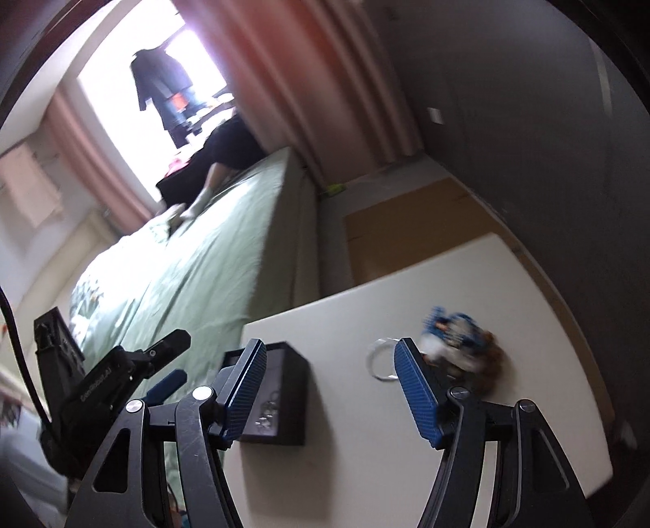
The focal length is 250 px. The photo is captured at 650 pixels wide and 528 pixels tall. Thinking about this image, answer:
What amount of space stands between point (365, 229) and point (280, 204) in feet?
1.677

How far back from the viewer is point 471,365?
196mm

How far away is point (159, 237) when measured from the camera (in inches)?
51.45

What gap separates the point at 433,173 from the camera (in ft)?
4.275

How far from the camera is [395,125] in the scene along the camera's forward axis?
1.320 meters

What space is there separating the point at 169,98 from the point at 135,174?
67.7cm

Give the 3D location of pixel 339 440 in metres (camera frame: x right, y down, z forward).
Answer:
(0.011, 0.173, 0.229)

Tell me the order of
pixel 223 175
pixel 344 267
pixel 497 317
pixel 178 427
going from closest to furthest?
1. pixel 178 427
2. pixel 497 317
3. pixel 344 267
4. pixel 223 175

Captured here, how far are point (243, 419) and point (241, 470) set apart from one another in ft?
0.864

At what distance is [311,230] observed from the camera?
111.8 cm

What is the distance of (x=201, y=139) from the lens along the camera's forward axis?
193.3 centimetres

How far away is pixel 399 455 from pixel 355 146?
157.9 cm

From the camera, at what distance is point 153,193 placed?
5.357 feet

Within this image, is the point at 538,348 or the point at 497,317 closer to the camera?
the point at 538,348

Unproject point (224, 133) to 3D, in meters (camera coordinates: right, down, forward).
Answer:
(-0.671, -0.935, 1.314)

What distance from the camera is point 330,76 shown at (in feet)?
3.549

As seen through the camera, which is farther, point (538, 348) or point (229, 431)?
point (538, 348)

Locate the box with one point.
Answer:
[276,398]
